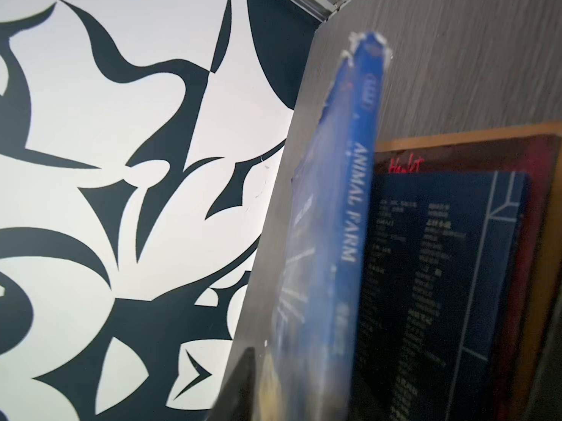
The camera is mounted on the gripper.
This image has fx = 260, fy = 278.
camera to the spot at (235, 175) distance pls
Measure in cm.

Close to 39.6 centimeters.

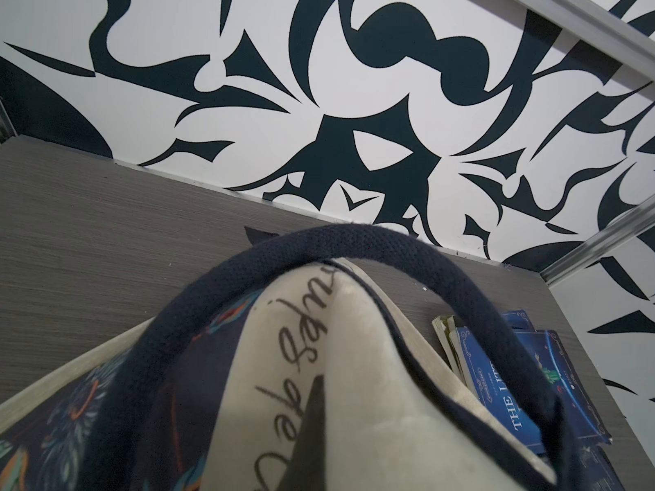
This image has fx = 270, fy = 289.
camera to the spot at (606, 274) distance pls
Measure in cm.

Close to 65.2 centimeters.

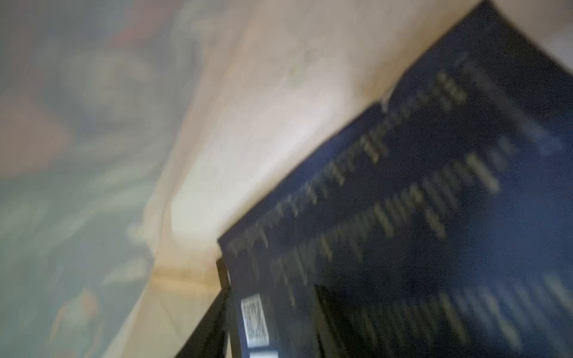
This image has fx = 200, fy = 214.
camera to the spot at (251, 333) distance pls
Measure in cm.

Close to 11.9 centimeters.

